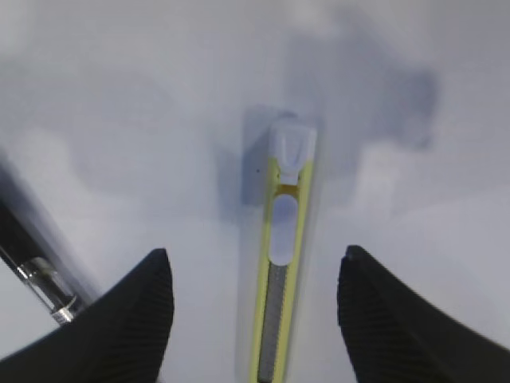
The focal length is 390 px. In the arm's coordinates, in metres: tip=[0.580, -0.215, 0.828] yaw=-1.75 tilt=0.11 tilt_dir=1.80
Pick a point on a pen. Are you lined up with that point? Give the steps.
Pen: pixel (32, 271)
Going straight down, the gripper lands at: (258, 218)
Offset right in the picture ≈ -0.087 m
Offset up in the picture ≈ -0.024 m
Picture right, in the arm's axes = (cos(yaw), sin(yaw)) = (cos(-1.75), sin(-1.75)) = (-0.178, -0.984)
Picture up, in the arm's axes = (-sin(yaw), cos(yaw)) = (0.984, -0.178)
Move = offset right × picture right + offset up × picture up = -0.087 × (-0.178, -0.984) + (-0.024) × (0.984, -0.178) = (-0.008, 0.090) m
Goal = tip + move = (0.580, -0.215) + (-0.008, 0.090) = (0.572, -0.125) m
Length of the move = √((-0.008)² + 0.090²) = 0.090 m
Lined up (within 0.02 m)? 0.090 ≥ 0.02, so no
